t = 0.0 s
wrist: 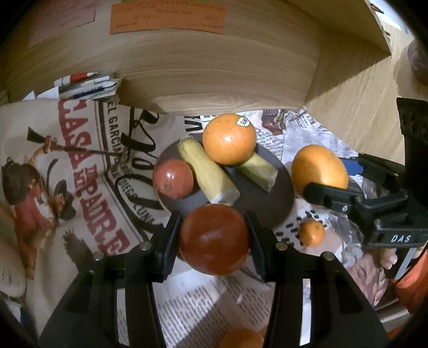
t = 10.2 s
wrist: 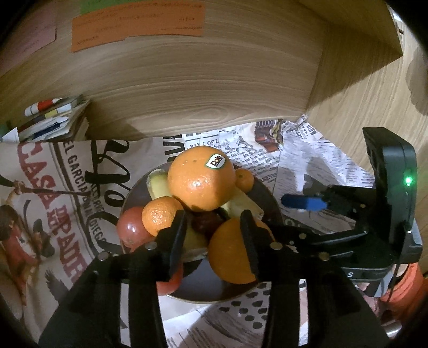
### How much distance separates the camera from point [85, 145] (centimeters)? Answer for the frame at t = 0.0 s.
Around 15.6 cm

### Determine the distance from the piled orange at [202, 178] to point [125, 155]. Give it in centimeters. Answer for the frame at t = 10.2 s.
Around 15.0 cm

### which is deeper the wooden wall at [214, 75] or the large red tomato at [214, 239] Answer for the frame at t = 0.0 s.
The wooden wall

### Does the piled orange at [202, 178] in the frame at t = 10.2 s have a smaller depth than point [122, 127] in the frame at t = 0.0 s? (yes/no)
Yes

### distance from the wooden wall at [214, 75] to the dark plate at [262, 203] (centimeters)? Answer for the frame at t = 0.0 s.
Around 25.8 cm

